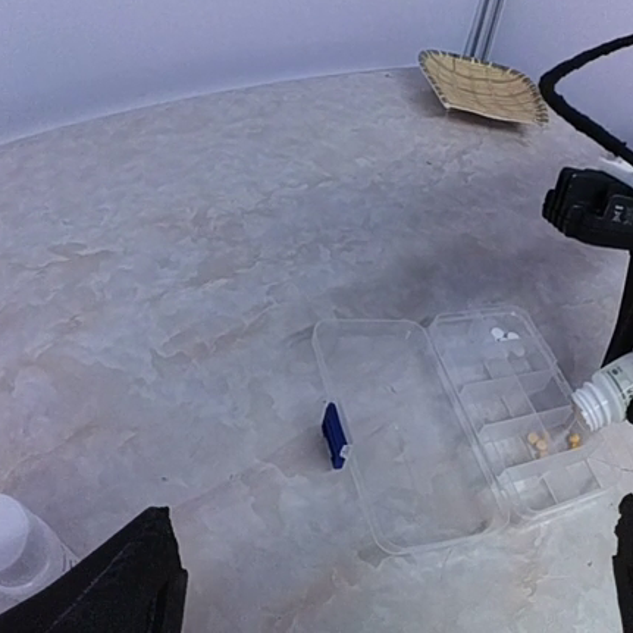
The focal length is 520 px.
The gripper backs away from the container at pixel [442, 404] by moving to the left.
To reach the white bottle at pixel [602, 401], the container at pixel [442, 404] would have to move horizontally in the image, toward the right.
